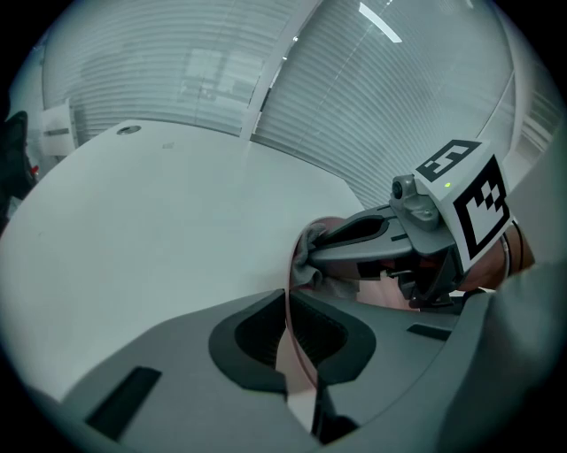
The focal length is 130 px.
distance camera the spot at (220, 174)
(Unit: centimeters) 20.3
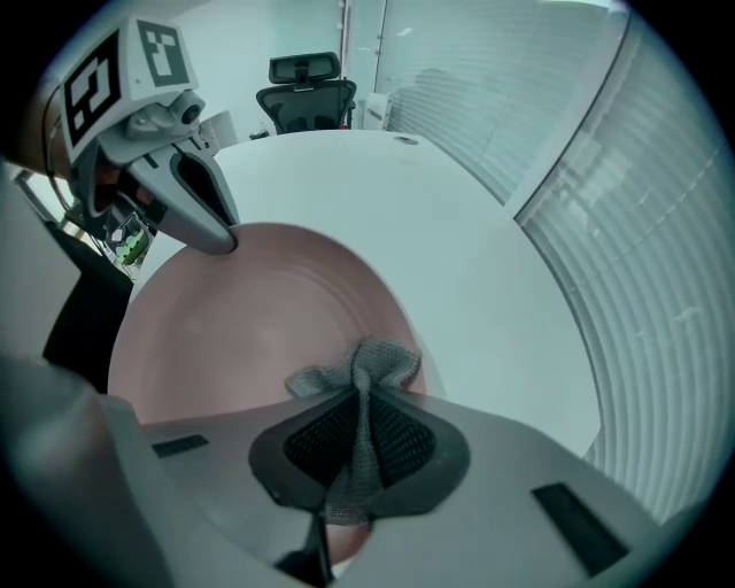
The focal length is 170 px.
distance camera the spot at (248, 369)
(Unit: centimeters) 10.8
